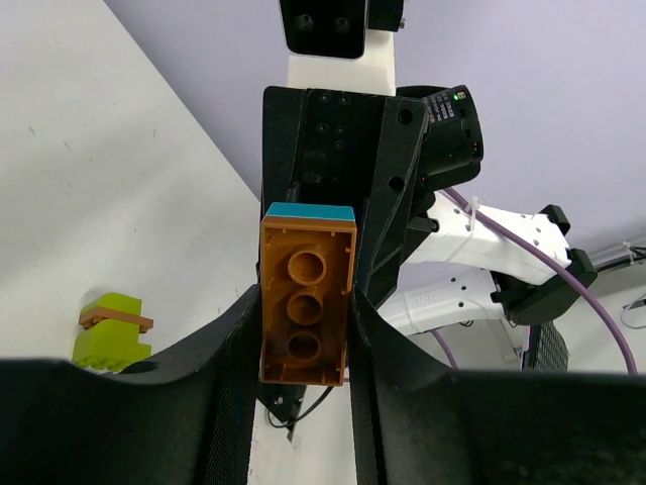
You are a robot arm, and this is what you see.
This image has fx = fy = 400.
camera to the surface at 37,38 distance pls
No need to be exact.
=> 486 millimetres
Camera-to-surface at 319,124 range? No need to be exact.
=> 204 millimetres
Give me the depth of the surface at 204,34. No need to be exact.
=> 642 millimetres
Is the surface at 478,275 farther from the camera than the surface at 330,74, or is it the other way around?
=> the surface at 478,275
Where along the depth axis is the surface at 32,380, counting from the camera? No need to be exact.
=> 34 millimetres
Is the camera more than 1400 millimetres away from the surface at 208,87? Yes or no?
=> no
